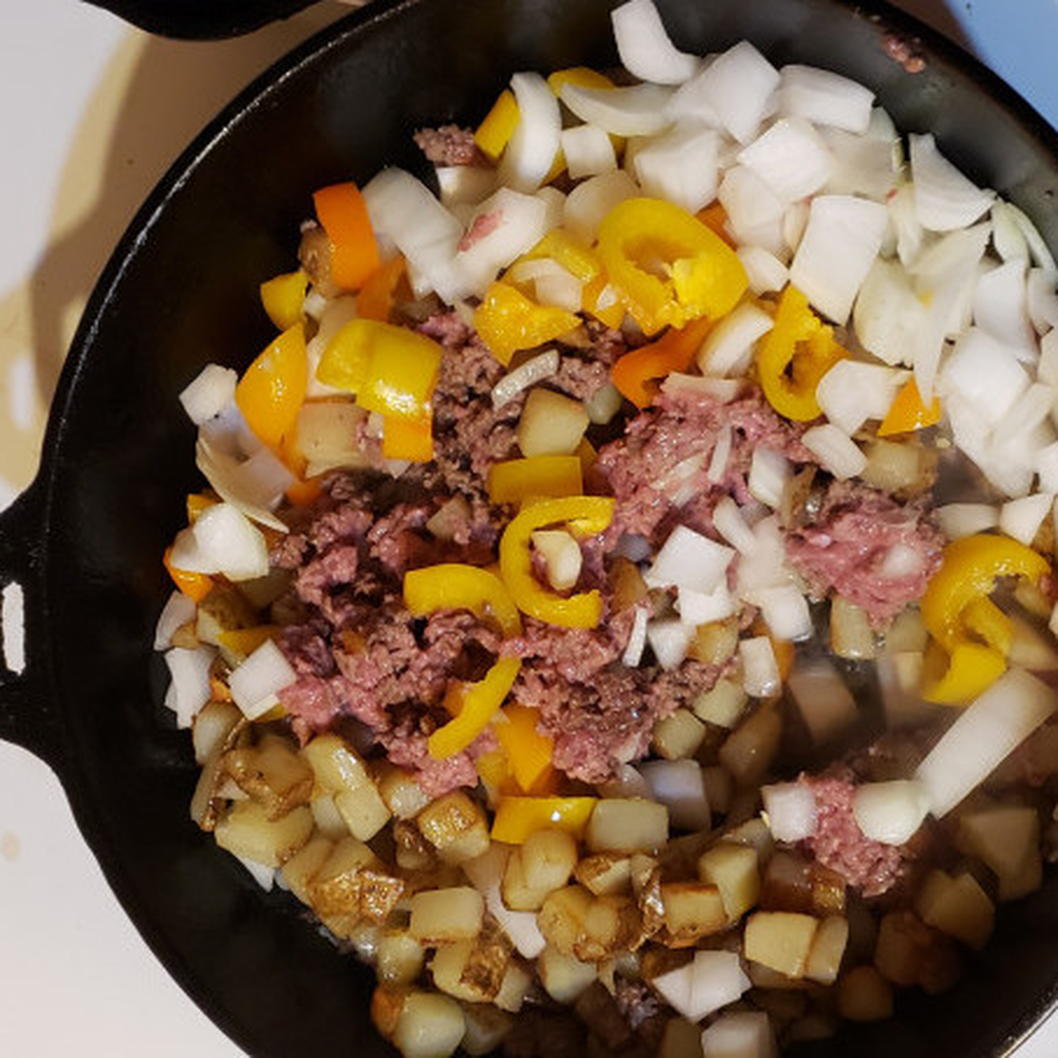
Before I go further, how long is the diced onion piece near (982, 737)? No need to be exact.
4 centimetres
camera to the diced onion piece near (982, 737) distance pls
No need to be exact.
46 centimetres
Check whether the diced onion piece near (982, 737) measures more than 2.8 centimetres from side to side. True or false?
false
